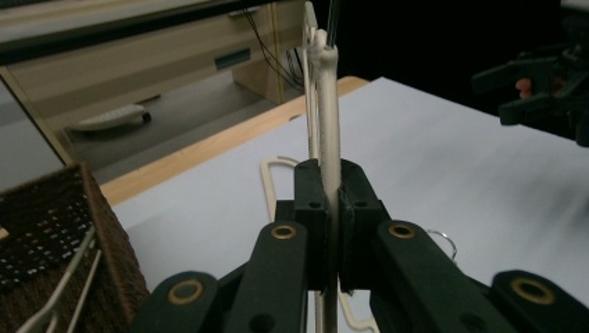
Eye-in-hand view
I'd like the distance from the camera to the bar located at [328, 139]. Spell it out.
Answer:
eight centimetres
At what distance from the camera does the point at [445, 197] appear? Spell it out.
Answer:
forty-two centimetres
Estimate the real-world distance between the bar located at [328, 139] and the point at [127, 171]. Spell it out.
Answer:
one hundred sixty-six centimetres
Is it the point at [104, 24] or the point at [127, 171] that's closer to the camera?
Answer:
the point at [104, 24]
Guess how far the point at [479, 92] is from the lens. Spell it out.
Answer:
thirty-eight centimetres
